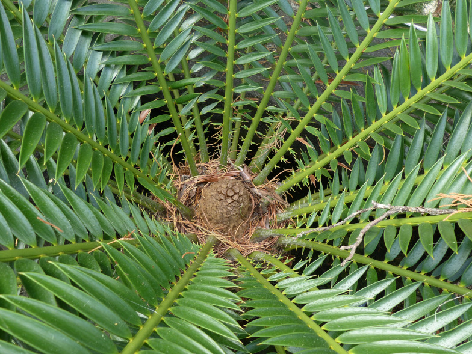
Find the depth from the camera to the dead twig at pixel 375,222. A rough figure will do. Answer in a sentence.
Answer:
From where the picture was taken, the dead twig at pixel 375,222 is about 136 centimetres away.
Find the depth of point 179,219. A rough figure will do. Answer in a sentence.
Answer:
From where the picture was taken, point 179,219 is about 189 centimetres away.
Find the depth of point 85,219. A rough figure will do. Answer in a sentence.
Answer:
From where the picture was taken, point 85,219 is about 132 centimetres away.
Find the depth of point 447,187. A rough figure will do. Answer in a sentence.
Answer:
From where the picture was taken, point 447,187 is about 138 centimetres away.
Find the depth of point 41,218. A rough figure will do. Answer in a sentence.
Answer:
From where the picture was taken, point 41,218 is about 121 centimetres away.
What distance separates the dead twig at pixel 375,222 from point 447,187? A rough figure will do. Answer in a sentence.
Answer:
The actual distance between the dead twig at pixel 375,222 and point 447,187 is close to 22 centimetres.
